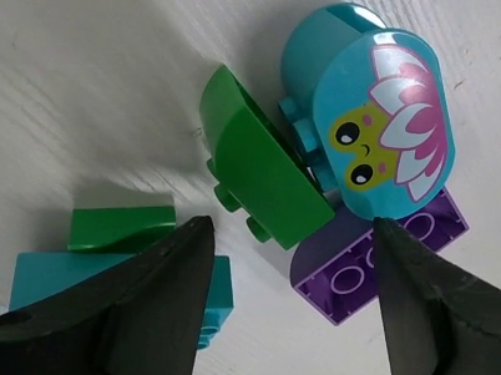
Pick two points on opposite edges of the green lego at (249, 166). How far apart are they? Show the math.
Physical span ≈ 5.1 cm
Endpoints: (199, 104), (305, 237)
Span in pixels = √((305 − 199)² + (237 − 104)²) = 170 px
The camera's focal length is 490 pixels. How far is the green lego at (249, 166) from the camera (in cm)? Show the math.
Distance = focal length × physical span / span in pixels = 490 × 5.1 / 170 = 14.7 cm
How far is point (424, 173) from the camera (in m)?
0.15
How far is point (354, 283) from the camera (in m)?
0.18
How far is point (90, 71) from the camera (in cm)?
13.5
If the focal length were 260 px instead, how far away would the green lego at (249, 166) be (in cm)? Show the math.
Distance = focal length × physical span / span in pixels = 260 × 5.1 / 170 = 7.8 cm
